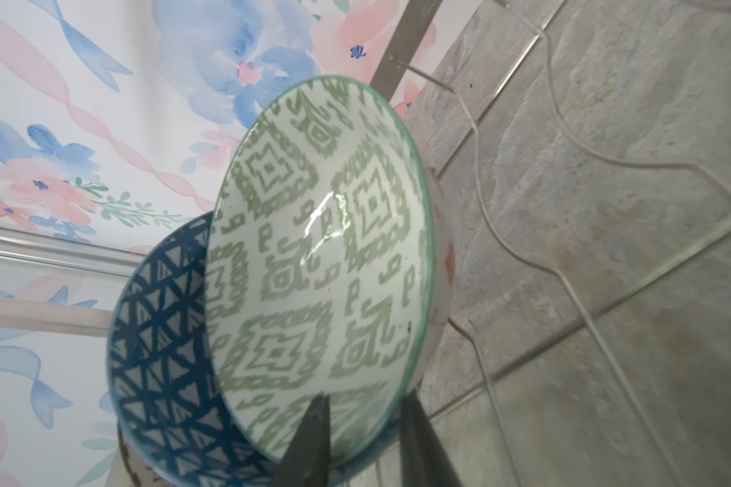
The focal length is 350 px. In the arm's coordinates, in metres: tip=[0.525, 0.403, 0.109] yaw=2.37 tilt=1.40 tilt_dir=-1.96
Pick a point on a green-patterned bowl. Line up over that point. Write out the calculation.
Green-patterned bowl: pixel (319, 241)
Where the gripper would land: (360, 417)
Gap right in the picture ≈ -0.022 m
Gap up in the picture ≈ 0.067 m
Picture right, in the arm's axes = (cos(yaw), sin(yaw)) = (cos(2.37), sin(2.37)) = (-0.717, 0.697)
Picture up, in the arm's axes = (-sin(yaw), cos(yaw)) = (-0.697, -0.717)
Move = gap right × picture right + gap up × picture up = -0.022 × (-0.717, 0.697) + 0.067 × (-0.697, -0.717) = (-0.031, -0.063) m
Goal = tip + move = (0.525, 0.403) + (-0.031, -0.063) = (0.494, 0.340) m
Distance to move = √((-0.031)² + (-0.063)²) = 0.070 m
Lined up before the move (within 0.02 m)? 0.070 ≥ 0.02, so no
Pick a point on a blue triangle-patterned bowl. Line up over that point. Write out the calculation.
Blue triangle-patterned bowl: pixel (161, 353)
Where the gripper would land: (360, 417)
Gap right in the picture ≈ -0.060 m
Gap up in the picture ≈ 0.028 m
Picture right, in the arm's axes = (cos(yaw), sin(yaw)) = (cos(2.37), sin(2.37)) = (-0.717, 0.697)
Picture up, in the arm's axes = (-sin(yaw), cos(yaw)) = (-0.697, -0.717)
Move = gap right × picture right + gap up × picture up = -0.060 × (-0.717, 0.697) + 0.028 × (-0.697, -0.717) = (0.024, -0.062) m
Goal = tip + move = (0.525, 0.403) + (0.024, -0.062) = (0.549, 0.341) m
Distance to move = √(0.024² + (-0.062)²) = 0.066 m
Lined up before the move (within 0.02 m)? 0.066 ≥ 0.02, so no
